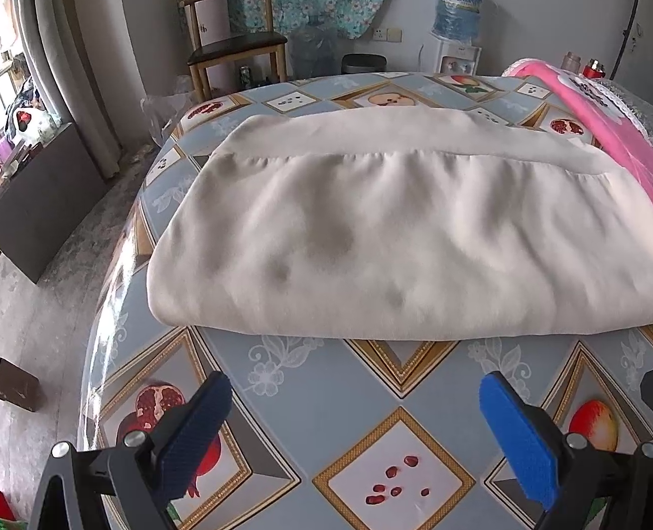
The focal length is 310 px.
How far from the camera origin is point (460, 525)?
0.360ft

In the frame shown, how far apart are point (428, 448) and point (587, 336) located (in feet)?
0.519

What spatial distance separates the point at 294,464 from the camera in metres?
0.143

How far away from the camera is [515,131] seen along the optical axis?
0.900 feet

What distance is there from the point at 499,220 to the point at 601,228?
13.2 centimetres

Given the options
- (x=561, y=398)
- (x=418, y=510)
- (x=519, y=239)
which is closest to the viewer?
(x=418, y=510)

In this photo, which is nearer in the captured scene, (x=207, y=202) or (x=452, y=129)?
(x=207, y=202)

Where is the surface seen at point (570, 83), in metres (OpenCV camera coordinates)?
(0.536, -0.439, 0.434)

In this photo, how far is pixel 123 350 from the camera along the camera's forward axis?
187 millimetres

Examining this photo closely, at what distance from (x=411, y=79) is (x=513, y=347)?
47.2 centimetres

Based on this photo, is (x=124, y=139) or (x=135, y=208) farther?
(x=124, y=139)

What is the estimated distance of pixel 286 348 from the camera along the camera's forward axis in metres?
0.186

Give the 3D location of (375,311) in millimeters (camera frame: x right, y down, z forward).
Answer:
(28, 27, 176)

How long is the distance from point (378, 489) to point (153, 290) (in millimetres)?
185

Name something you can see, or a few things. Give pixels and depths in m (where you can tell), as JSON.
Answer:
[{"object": "water bottle", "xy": [457, 8]}, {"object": "wooden chair", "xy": [232, 46], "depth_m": 0.970}, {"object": "fruit-patterned bench cover", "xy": [301, 395], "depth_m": 0.168}]

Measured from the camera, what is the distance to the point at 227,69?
4.524ft

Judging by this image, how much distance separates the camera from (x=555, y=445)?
0.177 ft

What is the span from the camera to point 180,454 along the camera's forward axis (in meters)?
0.068
